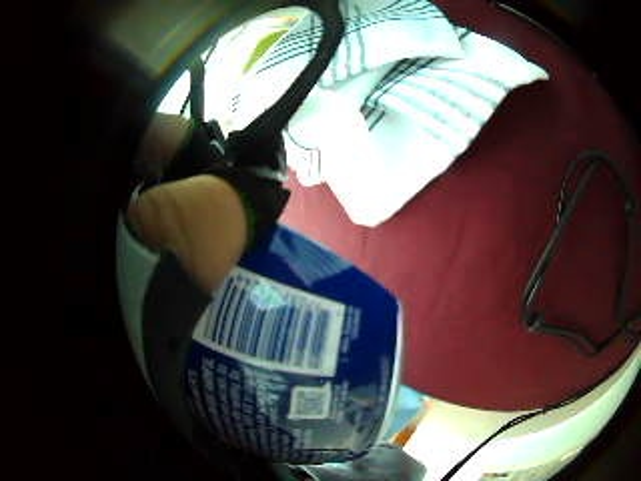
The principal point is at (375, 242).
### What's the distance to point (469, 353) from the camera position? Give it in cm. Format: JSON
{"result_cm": 12.6}

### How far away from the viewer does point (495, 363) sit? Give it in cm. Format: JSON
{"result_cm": 10.6}

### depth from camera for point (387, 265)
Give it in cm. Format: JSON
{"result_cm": 16.0}

